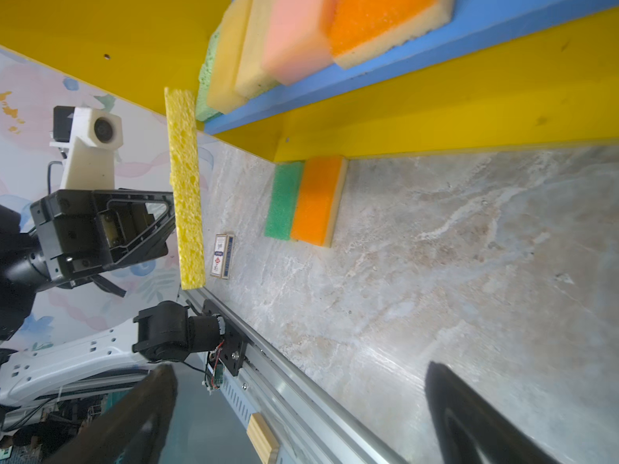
aim check on the green sponge at pixel x=287, y=179, tolerance 20 mm -> no
What left/right and up/down correction puts the yellow sponge at pixel x=179, y=98 dead ahead of the jaws (millimeters)? Number only. Use signs: + is right and down. -> [-68, -81]
In gripper terms, how much left/right and up/down until the tool tip points at the yellow underside at pixel x=597, y=78 (millimeters)? Number only. Use signs: + is right and down. -> [+206, -91]
